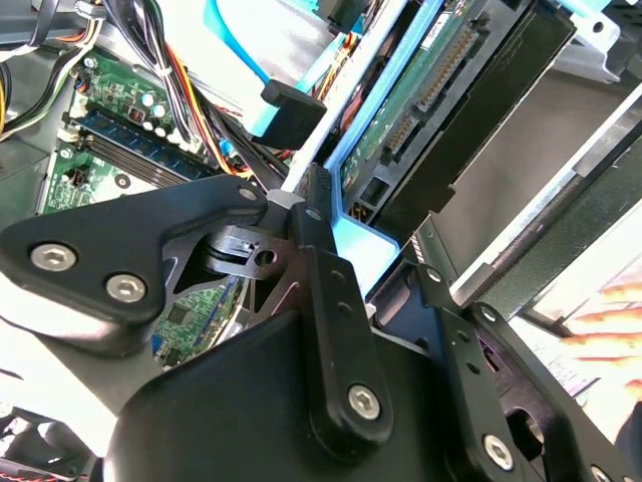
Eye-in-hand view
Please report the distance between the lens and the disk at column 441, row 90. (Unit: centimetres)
Approx. 11.9 cm.

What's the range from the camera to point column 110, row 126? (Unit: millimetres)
Approx. 267 mm.

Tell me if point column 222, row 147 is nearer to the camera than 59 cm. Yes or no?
Yes.

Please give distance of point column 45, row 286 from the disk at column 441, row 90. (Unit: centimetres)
Approx. 11.1 cm.

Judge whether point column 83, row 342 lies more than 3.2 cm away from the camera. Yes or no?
Yes.

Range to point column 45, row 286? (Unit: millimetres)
Approx. 60 mm.

